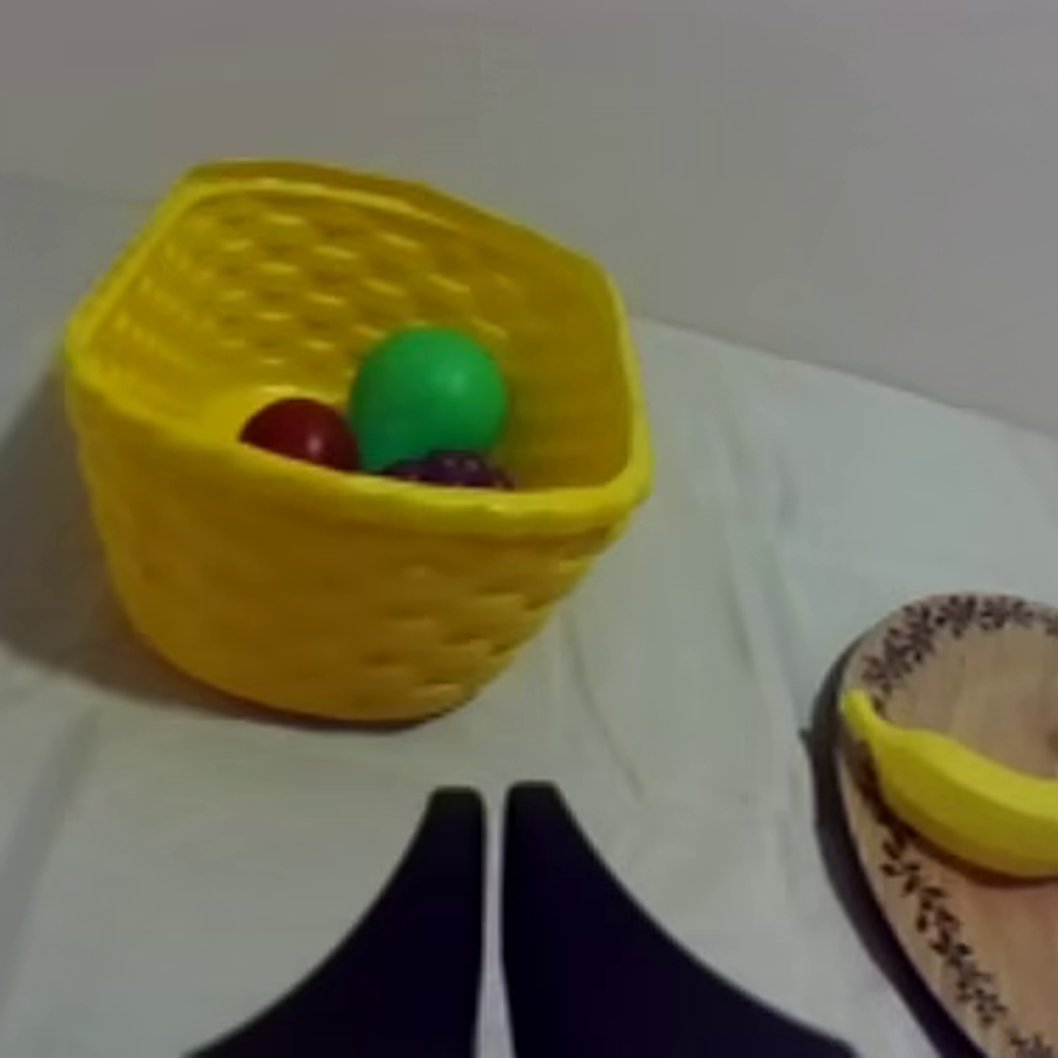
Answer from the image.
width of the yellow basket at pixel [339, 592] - 18 centimeters
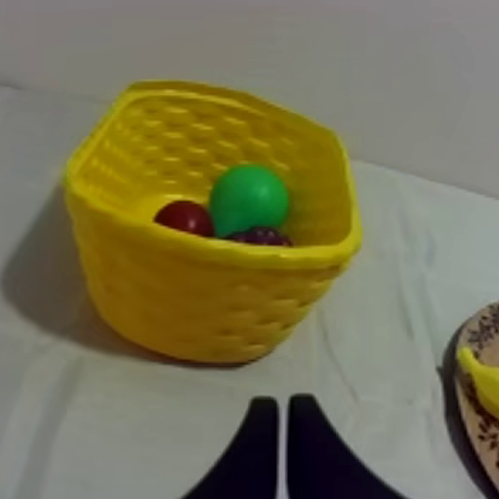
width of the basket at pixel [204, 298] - 18 centimeters
